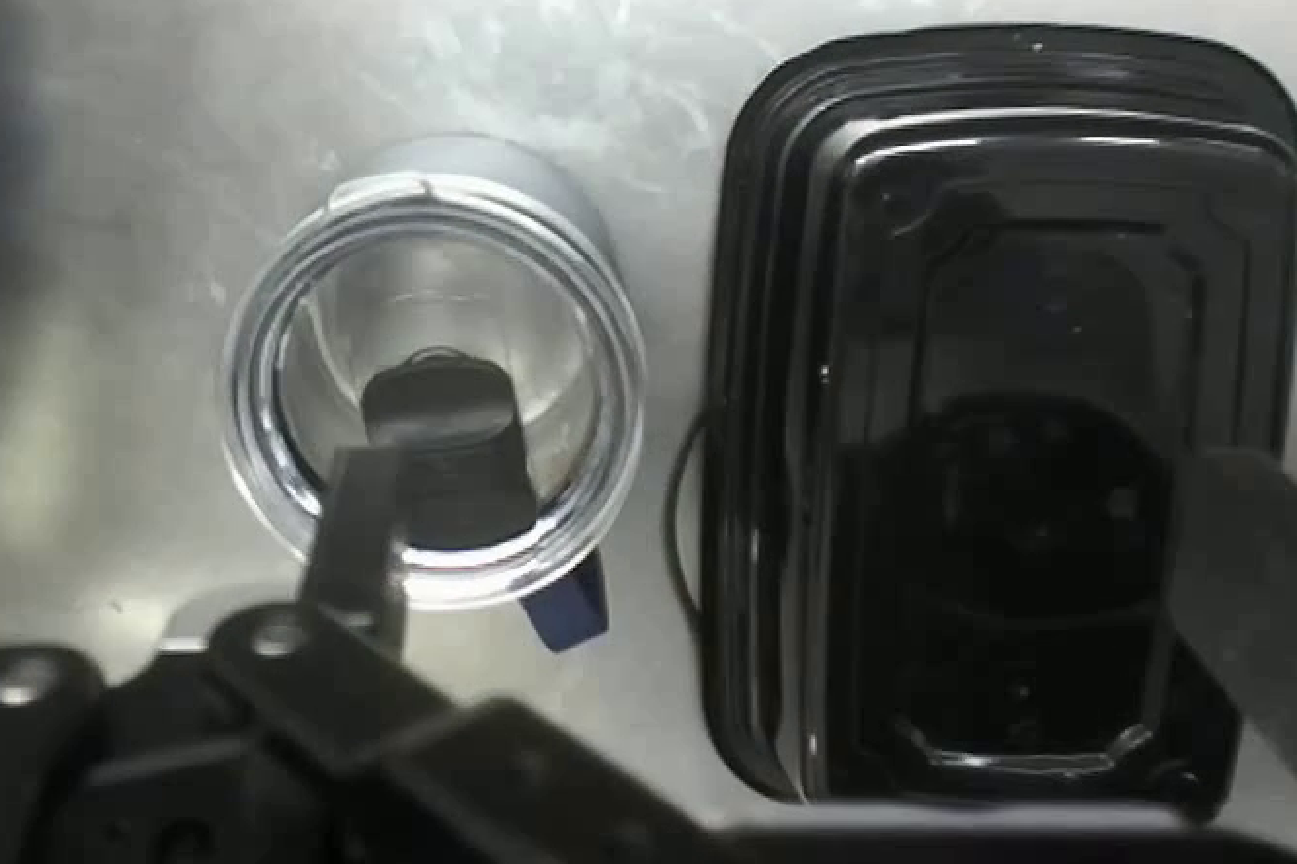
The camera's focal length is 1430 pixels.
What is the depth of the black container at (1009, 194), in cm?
35.4
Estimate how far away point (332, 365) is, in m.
0.35
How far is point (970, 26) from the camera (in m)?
0.38
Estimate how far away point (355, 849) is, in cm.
9.9
